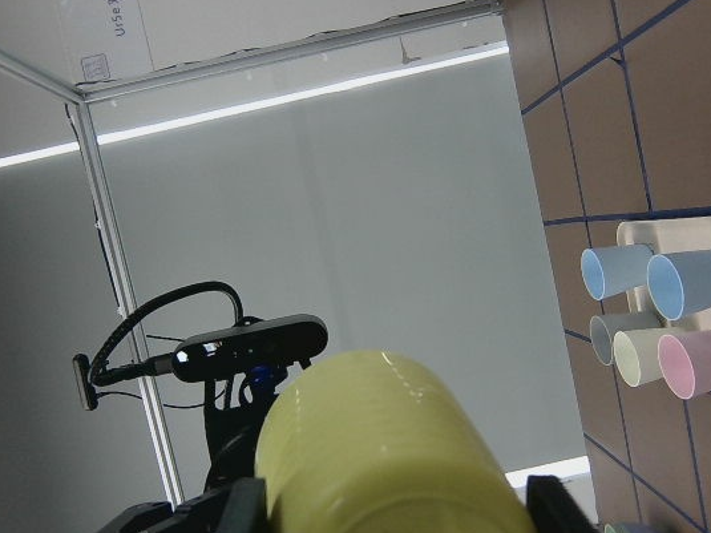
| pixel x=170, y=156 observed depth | 8 ft. |
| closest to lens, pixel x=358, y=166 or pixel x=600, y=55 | Pixel x=600, y=55. |
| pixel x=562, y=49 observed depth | 3 ft. |
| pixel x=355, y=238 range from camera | 8 ft. |
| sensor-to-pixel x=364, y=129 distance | 8 ft. |
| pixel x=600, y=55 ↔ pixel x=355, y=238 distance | 5 ft. |
